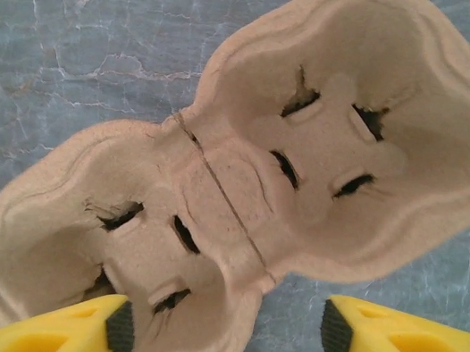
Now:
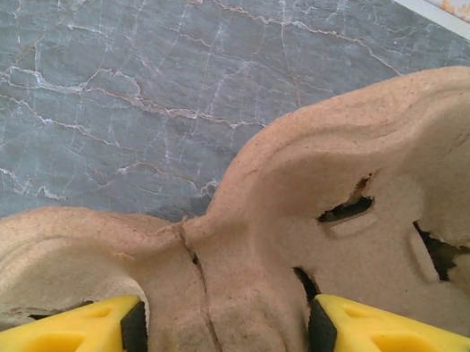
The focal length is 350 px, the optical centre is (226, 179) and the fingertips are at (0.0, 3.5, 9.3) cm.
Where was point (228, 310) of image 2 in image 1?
[215, 153]
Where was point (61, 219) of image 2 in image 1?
[105, 127]
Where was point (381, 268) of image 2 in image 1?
[332, 140]
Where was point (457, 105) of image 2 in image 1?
[344, 5]
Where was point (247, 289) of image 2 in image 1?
[226, 141]
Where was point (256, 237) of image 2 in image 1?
[232, 121]
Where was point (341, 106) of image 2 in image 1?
[266, 21]
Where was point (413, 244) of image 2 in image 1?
[352, 119]
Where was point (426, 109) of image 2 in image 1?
[324, 11]
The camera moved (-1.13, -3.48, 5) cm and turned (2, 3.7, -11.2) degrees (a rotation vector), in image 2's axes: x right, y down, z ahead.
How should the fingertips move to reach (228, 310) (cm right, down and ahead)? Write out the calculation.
In image 1: (215, 153)
Lens distortion: small
Without the rotation = (215, 153) rotated by (-2, -3.7, 11.2) degrees = (197, 161)
Parallax in y = 161 - 310 = -149 px
Pixels from centre = 161 - 179 = -18 px
Depth = (focal length * move down - pixels from centre * move ahead) / parallax = (350 * (-3.48) - (-18) * 5) / (-149) = (-1218 - (-90)) / (-149) = -1128 / (-149) = 7.6 cm
Right of the camera = (x - centre x) * depth / focal length = (228 - 226) * 7.6 / 350 = 0.0 cm
Down from the camera = (y - centre y) * depth / focal length = (310 - 179) * 7.6 / 350 = 2.8 cm
Offset = (right, down, depth) - fingertips = (0.0, 2.8, 7.6) - (0.0, 3.5, 9.3) = (0.0, -0.7, -1.7) cm
Between the fingers? maybe
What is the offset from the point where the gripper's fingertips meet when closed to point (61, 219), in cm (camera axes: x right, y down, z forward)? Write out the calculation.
In image 1: (105, 127)
Lens distortion: small
Without the rotation = (105, 127) rotated by (-2, -3.7, 11.2) degrees = (92, 113)
Parallax in y = 113 - 219 = -106 px
Pixels from centre = 113 - 179 = -66 px
Depth = (focal length * move down - pixels from centre * move ahead) / parallax = (350 * (-3.48) - (-66) * 5) / (-106) = (-1218 - (-330)) / (-106) = -888 / (-106) = 8.4 cm
Right of the camera = (x - centre x) * depth / focal length = (61 - 226) * 8.4 / 350 = -4.0 cm
Down from the camera = (y - centre y) * depth / focal length = (219 - 179) * 8.4 / 350 = 1.0 cm
Offset = (right, down, depth) - fingertips = (-4.0, 1.0, 8.4) - (0.0, 3.5, 9.3) = (-4.0, -2.5, -0.9) cm
Between the fingers? no
